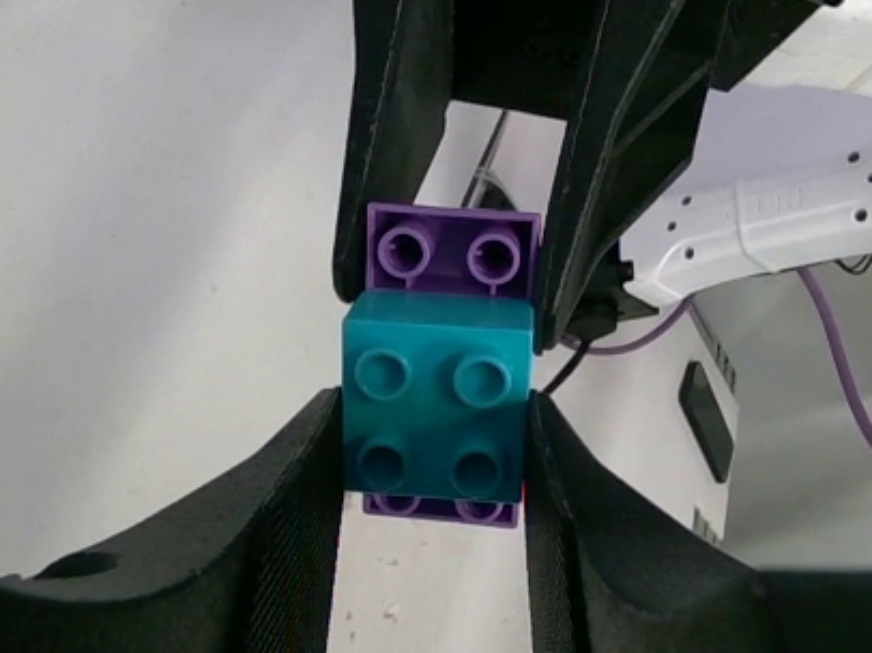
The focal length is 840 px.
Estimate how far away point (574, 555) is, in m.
0.08
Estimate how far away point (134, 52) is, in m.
0.44
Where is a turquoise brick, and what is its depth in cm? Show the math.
Pixel: (434, 364)
Edges: (430, 496), (440, 294)
Span in the image = sqrt((440 - 430)^2 + (496 - 294)^2) = 202 px
Physical span: about 3.4 cm
Depth = focal length * physical span / span in the image = 840 * 3.4 / 202 = 14.1 cm
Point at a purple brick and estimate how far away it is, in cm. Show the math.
Pixel: (424, 250)
Edges: (368, 245), (535, 256)
Span in the image = sqrt((535 - 368)^2 + (256 - 245)^2) = 167 px
Physical span: about 3.0 cm
Depth = focal length * physical span / span in the image = 840 * 3.0 / 167 = 15.1 cm
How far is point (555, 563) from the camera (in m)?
0.09
